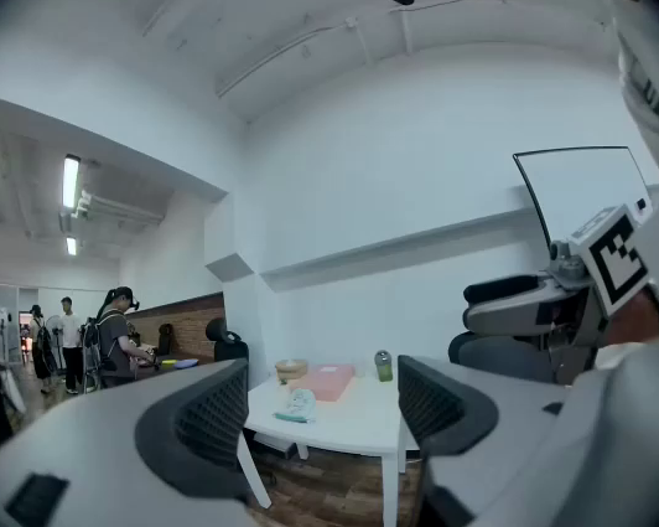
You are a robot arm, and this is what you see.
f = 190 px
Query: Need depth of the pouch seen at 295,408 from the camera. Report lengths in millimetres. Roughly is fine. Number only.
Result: 655
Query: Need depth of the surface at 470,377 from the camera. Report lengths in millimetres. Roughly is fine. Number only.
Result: 54
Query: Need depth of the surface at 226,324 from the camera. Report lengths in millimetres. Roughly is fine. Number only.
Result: 1461
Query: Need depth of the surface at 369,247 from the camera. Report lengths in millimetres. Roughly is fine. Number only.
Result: 1056
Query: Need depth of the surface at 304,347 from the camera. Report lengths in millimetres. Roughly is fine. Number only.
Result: 1282
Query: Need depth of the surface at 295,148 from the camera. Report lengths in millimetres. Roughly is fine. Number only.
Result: 1305
